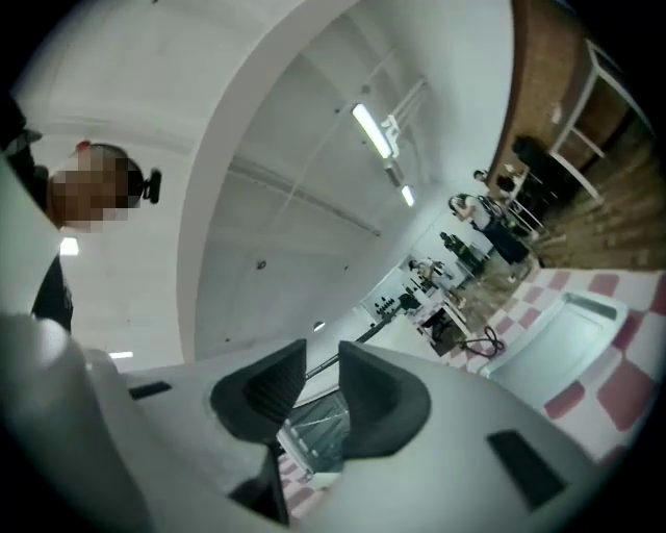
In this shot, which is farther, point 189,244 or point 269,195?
point 269,195

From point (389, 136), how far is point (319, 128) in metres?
1.098

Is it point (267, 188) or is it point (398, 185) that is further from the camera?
point (398, 185)

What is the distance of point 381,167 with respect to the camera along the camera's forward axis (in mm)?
3128

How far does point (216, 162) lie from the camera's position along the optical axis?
689 millimetres

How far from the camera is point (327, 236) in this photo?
4.007 meters

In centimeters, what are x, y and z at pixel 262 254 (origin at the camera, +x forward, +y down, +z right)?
(311.6, -26.9, -129.3)

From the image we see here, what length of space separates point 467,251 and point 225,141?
4935 mm

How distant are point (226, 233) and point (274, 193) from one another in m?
1.042

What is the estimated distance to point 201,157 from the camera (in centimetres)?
61.3

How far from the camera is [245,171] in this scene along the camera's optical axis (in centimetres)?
179.7

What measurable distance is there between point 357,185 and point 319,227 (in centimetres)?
127.8

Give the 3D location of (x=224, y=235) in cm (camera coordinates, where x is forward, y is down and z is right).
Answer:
(232.5, -52.9, -168.1)

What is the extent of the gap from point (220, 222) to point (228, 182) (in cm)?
64.4

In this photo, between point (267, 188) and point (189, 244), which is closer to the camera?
point (189, 244)

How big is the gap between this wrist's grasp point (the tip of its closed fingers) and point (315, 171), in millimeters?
2889

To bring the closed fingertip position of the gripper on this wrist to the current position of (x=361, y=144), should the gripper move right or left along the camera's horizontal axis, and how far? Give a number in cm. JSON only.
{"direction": "right", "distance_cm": 69.0}

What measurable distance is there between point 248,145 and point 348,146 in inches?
66.66

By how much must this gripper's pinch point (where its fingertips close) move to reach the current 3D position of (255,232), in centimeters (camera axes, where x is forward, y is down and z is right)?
(255.0, -68.2, -124.9)

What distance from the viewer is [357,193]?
11.208ft

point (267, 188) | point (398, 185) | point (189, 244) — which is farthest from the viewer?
point (398, 185)

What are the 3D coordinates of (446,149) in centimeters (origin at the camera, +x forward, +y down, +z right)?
(245.0, -262.2, 270.4)

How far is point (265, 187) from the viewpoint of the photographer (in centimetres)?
218.7

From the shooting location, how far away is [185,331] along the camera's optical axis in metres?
1.410

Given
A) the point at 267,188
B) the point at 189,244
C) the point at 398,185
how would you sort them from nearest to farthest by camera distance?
the point at 189,244 < the point at 267,188 < the point at 398,185

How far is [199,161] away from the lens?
2.036 ft
